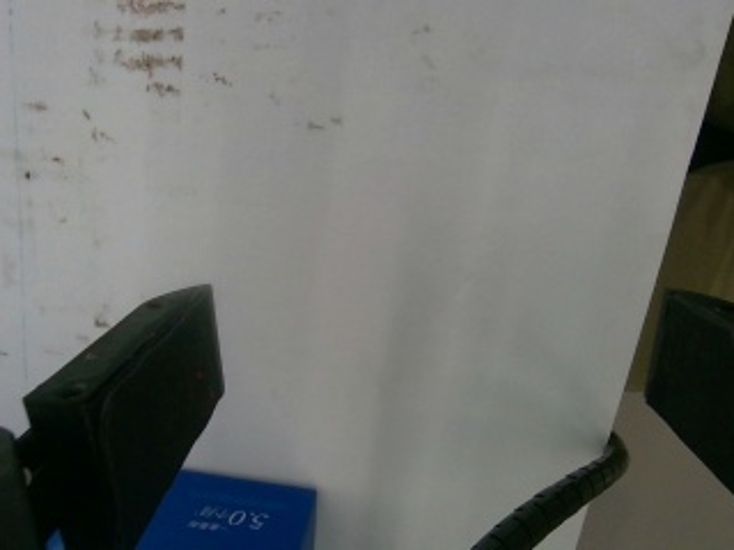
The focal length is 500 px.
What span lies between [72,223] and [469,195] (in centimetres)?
18.6

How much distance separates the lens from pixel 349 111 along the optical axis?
8.50 inches

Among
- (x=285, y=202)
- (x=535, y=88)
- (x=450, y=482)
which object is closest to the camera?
(x=535, y=88)

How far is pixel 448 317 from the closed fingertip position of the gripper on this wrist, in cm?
12.4

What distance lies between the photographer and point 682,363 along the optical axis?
0.278 ft

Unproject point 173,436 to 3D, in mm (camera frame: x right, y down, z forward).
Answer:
(-30, 25, 77)

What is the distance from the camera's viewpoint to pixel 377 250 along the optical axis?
0.753 feet

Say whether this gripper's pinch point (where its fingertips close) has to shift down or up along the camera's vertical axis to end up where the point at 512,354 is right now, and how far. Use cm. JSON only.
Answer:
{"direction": "down", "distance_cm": 3.0}

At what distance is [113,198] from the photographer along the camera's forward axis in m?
0.23

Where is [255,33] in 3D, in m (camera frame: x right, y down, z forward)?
(-0.047, -0.102, 0.212)

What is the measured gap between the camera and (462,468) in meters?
0.25

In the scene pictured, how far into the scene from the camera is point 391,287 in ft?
0.76

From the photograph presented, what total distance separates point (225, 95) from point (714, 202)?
317mm

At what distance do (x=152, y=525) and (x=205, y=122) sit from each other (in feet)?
0.60

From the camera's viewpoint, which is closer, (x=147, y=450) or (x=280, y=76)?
(x=147, y=450)

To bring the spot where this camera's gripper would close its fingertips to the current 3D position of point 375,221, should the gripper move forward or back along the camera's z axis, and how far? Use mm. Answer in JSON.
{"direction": "forward", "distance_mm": 113}

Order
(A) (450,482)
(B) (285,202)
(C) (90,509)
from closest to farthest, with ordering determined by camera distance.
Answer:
1. (C) (90,509)
2. (B) (285,202)
3. (A) (450,482)

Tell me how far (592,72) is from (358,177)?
10.8cm

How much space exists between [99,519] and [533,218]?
199 mm

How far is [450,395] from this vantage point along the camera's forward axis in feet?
0.80

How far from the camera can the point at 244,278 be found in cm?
23.8

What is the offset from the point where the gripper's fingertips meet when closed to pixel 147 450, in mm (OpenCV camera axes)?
(-44, 17, -43)

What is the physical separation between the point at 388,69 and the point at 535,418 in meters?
0.18

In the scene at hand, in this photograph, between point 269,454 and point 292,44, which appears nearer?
point 292,44

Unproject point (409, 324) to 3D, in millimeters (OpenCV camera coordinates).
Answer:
(20, 23, 236)

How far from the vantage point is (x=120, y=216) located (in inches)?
9.29
